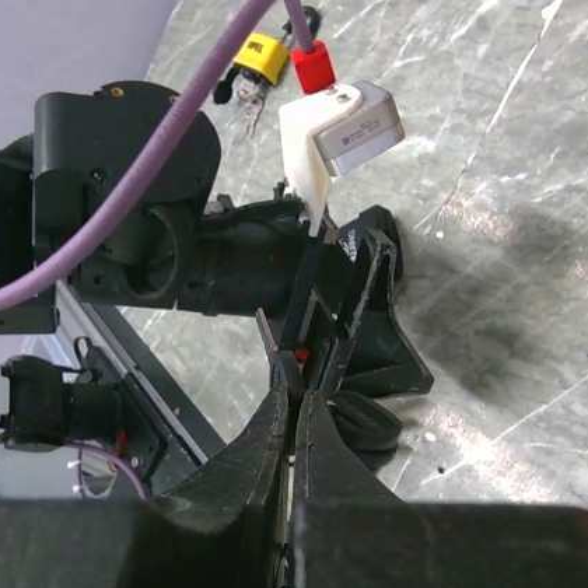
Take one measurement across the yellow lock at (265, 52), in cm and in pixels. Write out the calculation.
Actual span ≈ 3.7 cm
Edges: (255, 72), (274, 37)
Span in pixels = sqrt((274 - 255)^2 + (72 - 37)^2) = 40 px
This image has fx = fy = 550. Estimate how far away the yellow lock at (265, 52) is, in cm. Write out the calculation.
Depth = focal length * actual span / span in pixels = 550 * 3.7 / 40 = 50.9 cm
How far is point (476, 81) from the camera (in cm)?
39.1
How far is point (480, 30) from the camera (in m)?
0.395
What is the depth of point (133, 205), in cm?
18.8
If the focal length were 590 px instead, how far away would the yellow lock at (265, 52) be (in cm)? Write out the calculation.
Depth = focal length * actual span / span in pixels = 590 * 3.7 / 40 = 54.6 cm
